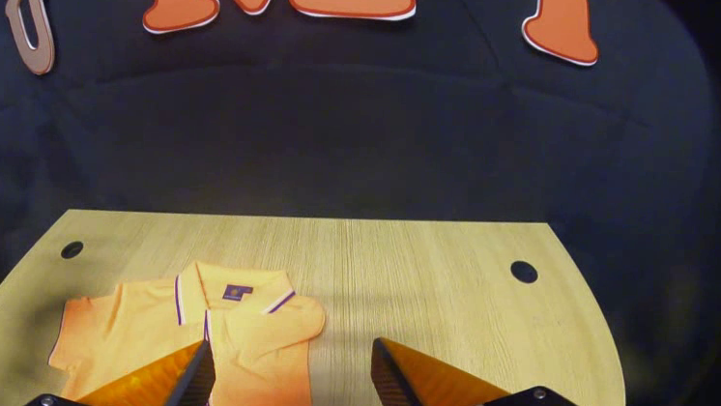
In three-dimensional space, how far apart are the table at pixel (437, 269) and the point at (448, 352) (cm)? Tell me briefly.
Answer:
Approximately 15.7 cm.
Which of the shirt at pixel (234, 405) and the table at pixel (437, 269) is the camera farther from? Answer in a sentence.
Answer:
The table, it's more distant.
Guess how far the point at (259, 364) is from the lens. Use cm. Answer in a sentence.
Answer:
The point at (259, 364) sits about 28.3 cm away.
